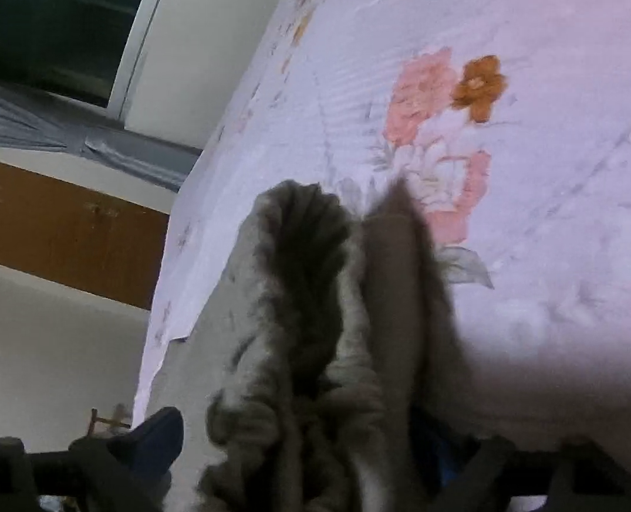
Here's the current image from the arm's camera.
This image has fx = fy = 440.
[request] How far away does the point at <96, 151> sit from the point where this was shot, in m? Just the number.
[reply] 1.715
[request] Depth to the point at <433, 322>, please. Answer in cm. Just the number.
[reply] 14.2
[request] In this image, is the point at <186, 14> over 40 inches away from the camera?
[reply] yes
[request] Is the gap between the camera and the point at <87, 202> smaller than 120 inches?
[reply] yes
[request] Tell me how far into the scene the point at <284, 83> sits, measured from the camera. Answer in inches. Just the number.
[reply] 20.7
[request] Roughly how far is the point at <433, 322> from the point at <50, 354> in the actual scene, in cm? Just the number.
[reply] 269.0
